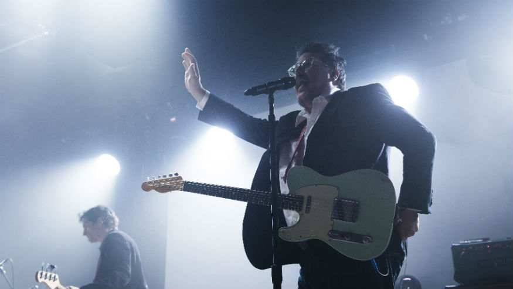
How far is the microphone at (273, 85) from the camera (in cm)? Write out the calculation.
Edges: (245, 95), (295, 79)
Physical span across the line of sight ≈ 30.4 cm
Apparent span = √((295 − 245)² + (95 − 79)²) = 52 px
Focal length ≈ 340 px
Distance from the camera = focal length × physical span ÷ apparent span = 340 × 30.4 ÷ 52 = 198.8 cm
